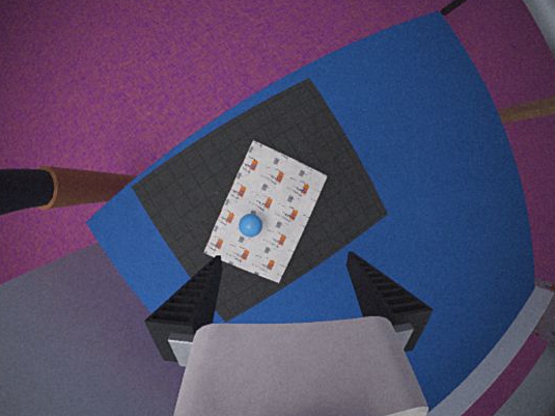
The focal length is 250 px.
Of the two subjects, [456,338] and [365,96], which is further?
[456,338]

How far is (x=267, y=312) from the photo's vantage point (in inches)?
18.44

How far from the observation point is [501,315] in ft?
2.03

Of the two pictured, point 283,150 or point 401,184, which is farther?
point 401,184

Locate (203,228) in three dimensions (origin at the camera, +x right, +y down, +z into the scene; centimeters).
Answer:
(-13.1, 3.7, 43.7)

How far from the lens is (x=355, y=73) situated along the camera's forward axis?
0.46 m

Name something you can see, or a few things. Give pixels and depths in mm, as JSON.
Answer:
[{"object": "ball", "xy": [250, 225], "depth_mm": 400}, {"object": "book", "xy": [277, 205], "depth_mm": 445}]

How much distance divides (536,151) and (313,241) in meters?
2.56

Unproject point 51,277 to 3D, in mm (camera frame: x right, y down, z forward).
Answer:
(-534, 166, 415)

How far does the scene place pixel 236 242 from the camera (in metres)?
0.44

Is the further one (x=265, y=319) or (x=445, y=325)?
(x=445, y=325)

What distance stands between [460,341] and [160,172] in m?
0.94

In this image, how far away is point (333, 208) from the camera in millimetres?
472

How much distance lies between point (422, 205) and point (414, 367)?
0.47 meters

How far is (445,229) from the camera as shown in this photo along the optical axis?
20.67 inches

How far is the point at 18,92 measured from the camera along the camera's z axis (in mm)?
784

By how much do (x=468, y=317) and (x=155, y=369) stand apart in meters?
0.94

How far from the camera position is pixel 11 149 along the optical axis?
81.3 cm
